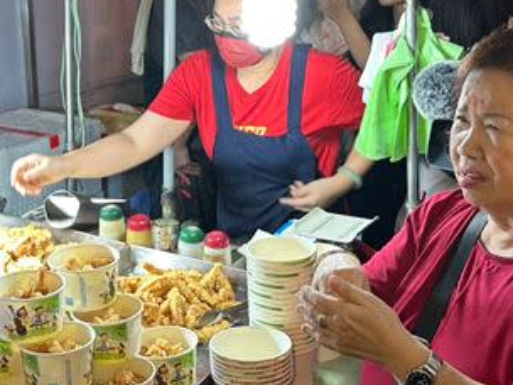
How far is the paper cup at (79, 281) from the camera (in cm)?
242.8
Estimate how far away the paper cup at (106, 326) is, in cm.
225.0
